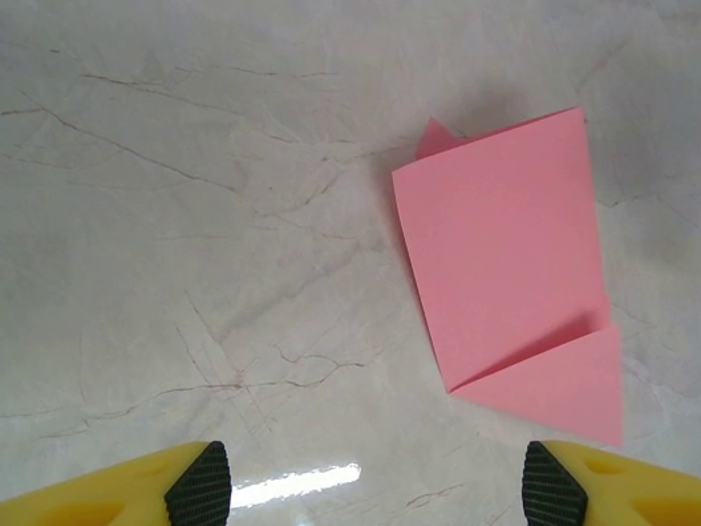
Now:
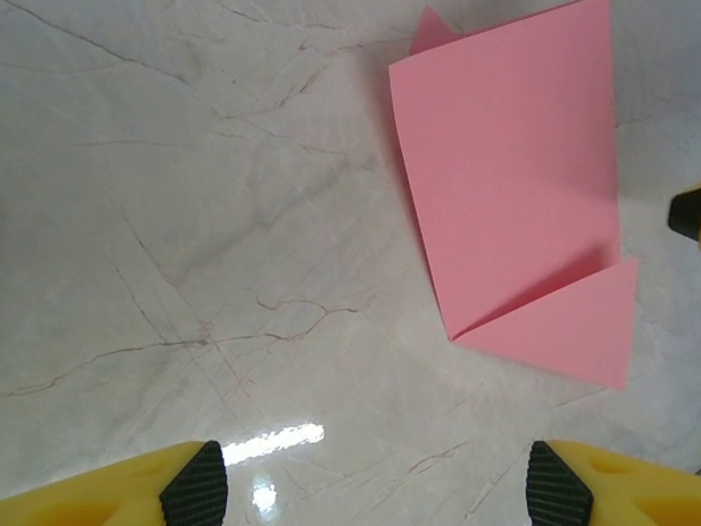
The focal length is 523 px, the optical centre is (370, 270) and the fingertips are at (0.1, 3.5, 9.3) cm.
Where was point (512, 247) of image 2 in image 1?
[504, 314]
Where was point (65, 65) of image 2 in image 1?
[152, 185]
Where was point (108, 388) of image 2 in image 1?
[166, 417]
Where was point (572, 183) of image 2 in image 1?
[559, 260]
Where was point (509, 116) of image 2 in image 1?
[498, 207]
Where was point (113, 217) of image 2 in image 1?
[177, 291]
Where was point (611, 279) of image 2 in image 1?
[599, 342]
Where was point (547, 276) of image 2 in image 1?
[537, 339]
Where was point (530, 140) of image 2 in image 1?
[518, 225]
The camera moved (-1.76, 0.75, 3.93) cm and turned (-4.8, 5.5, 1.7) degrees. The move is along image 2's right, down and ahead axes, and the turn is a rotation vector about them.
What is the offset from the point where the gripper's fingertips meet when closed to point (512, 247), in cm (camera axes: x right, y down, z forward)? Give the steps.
In image 1: (504, 314)
Lens distortion: small
Corrected for the turn = (504, 314) rotated by (4.8, -5.5, -1.7) degrees = (452, 266)
Shift in x = 452 - 512 = -60 px
Pixels from centre = 452 - 370 = 82 px
Depth = (focal length * move right - pixels from centre * move ahead) / shift = (523 * (-1.76) - 82 * 3.93) / (-60) = (-920.48 - 322.26) / (-60) = -1242.74 / (-60) = 20.7 cm
Right of the camera = (x - centre x) * depth / focal length = (512 - 370) * 20.7 / 523 = 5.6 cm
Down from the camera = (y - centre y) * depth / focal length = (247 - 270) * 20.7 / 523 = -0.9 cm
Offset = (right, down, depth) - fingertips = (5.6, -0.9, 20.7) - (0.1, 3.5, 9.3) = (5.5, -4.4, 11.4) cm
Would closing now pinch that exact spot? no
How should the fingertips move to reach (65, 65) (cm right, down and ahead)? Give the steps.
In image 1: (152, 185)
Lens distortion: small
Corrected for the turn = (152, 185) rotated by (4.8, -5.5, -1.7) degrees = (83, 142)
Shift in y = 142 - 65 = 77 px
Pixels from centre = 142 - 270 = -128 px
Depth = (focal length * move down - pixels from centre * move ahead) / shift = (523 * 0.75 - (-128) * 3.93) / 77 = (392.25 - (-503.04)) / 77 = 895.29 / 77 = 11.6 cm
Right of the camera = (x - centre x) * depth / focal length = (65 - 370) * 11.6 / 523 = -6.8 cm
Down from the camera = (y - centre y) * depth / focal length = (65 - 270) * 11.6 / 523 = -4.5 cm
Offset = (right, down, depth) - fingertips = (-6.8, -4.5, 11.6) - (0.1, 3.5, 9.3) = (-6.9, -8.0, 2.3) cm
Would closing now pinch that exact spot? no
